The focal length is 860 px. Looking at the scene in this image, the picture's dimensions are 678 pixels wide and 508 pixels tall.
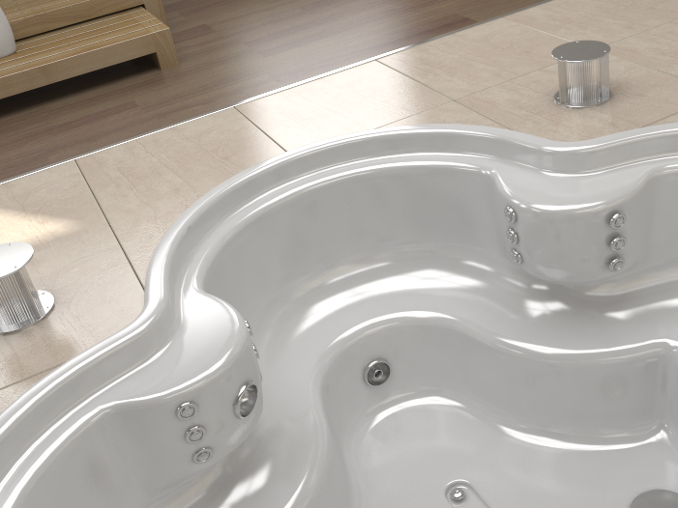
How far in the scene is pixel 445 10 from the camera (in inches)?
123

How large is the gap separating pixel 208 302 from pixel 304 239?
50 centimetres

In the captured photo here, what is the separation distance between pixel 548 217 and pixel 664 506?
69 cm

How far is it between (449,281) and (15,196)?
1204mm

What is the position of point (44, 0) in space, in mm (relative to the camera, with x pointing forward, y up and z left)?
(3391, 1003, 1165)

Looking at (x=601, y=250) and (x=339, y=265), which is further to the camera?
(x=339, y=265)

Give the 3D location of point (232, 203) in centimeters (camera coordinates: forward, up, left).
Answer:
(216, 13, 27)

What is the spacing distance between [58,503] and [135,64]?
203cm

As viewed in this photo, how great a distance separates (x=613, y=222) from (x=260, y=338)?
36.0 inches

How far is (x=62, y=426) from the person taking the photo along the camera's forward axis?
1586 mm

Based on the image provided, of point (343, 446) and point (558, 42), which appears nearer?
point (343, 446)

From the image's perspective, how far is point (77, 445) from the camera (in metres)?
1.58

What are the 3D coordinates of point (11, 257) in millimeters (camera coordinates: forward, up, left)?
(1787, -6, 673)

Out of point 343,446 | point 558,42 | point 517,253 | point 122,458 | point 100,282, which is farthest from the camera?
point 558,42

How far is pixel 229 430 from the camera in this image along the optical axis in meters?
1.72

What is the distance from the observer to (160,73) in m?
3.06

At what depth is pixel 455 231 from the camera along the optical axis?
7.53ft

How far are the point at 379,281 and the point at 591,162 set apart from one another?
2.20 feet

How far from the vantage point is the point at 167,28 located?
3035mm

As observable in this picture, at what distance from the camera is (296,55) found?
2.97 meters

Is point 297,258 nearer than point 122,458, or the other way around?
point 122,458

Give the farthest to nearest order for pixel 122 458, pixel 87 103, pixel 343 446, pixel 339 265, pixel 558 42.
pixel 87 103, pixel 558 42, pixel 339 265, pixel 343 446, pixel 122 458

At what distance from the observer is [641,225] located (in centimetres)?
199
